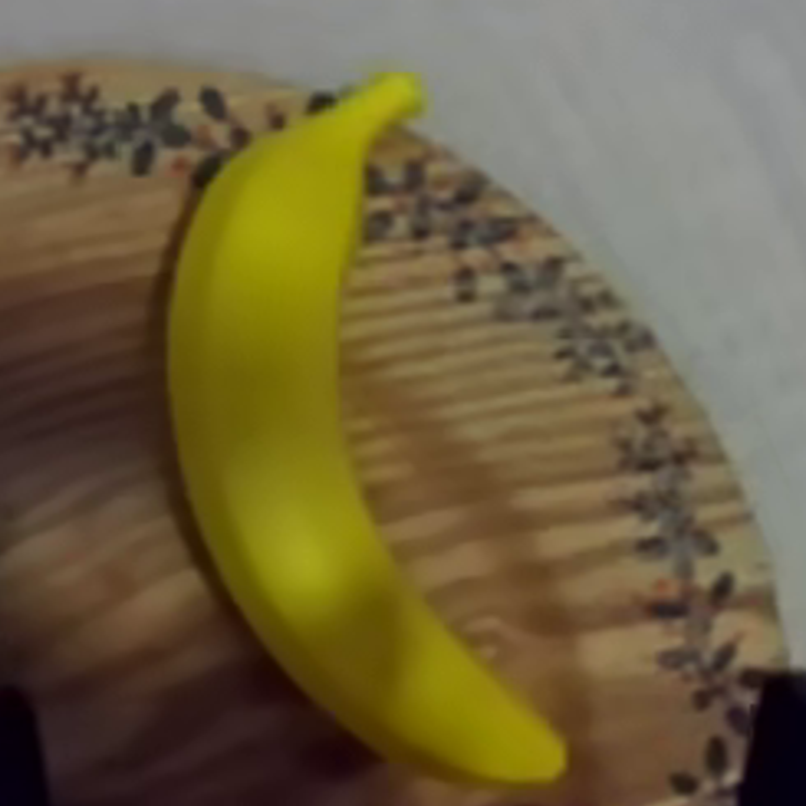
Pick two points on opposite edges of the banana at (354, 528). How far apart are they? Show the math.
Physical size ≈ 13.5 cm
Edges: (268, 136), (406, 762)
Size in the image = sqrt((406 - 268)^2 + (762 - 136)^2) = 641 px
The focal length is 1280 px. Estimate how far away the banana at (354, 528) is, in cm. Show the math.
Depth = focal length * physical size / size in the image = 1280 * 13.5 / 641 = 27.0 cm
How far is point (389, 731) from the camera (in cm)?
26.0
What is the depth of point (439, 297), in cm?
29.0
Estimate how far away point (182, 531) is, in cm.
28.2
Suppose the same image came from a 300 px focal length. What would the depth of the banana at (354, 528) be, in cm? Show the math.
Depth = focal length * physical size / size in the image = 300 * 13.5 / 641 = 6.3 cm
